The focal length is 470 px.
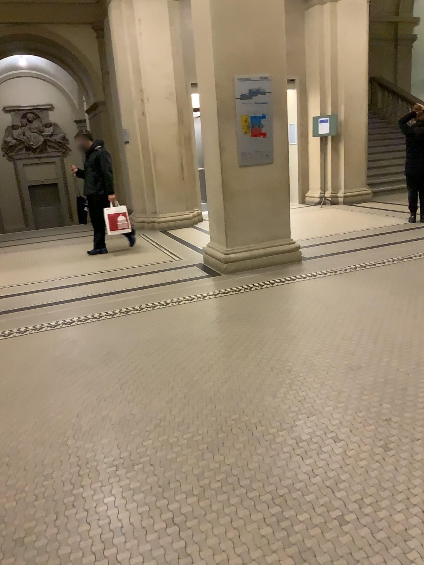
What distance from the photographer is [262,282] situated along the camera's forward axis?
478 centimetres

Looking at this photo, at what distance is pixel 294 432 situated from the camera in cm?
231

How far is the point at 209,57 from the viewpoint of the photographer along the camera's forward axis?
15.8 ft

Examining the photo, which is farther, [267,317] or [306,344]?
[267,317]

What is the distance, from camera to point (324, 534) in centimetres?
170

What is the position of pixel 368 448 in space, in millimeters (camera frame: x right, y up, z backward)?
(723, -788, -2146)

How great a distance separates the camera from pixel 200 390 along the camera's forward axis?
2779 mm

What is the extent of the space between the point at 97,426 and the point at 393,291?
2.87 meters

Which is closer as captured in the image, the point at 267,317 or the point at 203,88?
the point at 267,317

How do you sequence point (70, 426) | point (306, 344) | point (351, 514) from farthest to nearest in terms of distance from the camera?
point (306, 344) → point (70, 426) → point (351, 514)

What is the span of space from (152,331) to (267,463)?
186 centimetres

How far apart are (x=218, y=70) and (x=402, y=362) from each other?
3.52 meters

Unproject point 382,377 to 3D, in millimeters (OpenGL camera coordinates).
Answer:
(1001, -592, -2740)

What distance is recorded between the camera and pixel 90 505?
1.93 metres

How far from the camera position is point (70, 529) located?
1.81m

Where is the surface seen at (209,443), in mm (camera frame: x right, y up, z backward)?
(-6, -815, -2279)

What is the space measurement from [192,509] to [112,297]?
307 centimetres

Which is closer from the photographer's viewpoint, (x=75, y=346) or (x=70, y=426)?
(x=70, y=426)

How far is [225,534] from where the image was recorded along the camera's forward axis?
1.75m

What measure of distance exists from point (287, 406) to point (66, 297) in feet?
9.77

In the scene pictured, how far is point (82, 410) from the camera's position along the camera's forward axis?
266 cm

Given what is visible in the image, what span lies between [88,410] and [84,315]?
1717 mm

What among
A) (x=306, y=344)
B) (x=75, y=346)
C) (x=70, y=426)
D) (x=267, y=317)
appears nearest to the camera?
(x=70, y=426)
